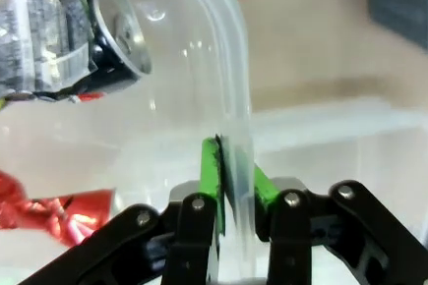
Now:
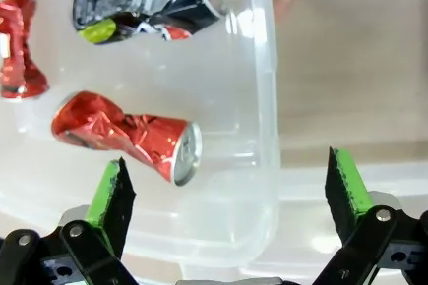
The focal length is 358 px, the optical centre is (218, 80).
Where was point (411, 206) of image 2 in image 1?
[340, 149]
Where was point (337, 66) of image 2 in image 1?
[248, 4]
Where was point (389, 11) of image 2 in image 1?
out of view
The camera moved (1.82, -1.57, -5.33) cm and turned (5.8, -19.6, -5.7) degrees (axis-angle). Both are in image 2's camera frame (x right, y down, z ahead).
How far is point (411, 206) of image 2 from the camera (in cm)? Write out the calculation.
In image 1: (340, 149)
Lens distortion: too large to triangulate
Depth ≈ 35.5 cm
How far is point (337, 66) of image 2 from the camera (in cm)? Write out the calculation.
In image 1: (248, 4)
Lens distortion: too large to triangulate
Depth ≈ 35.7 cm
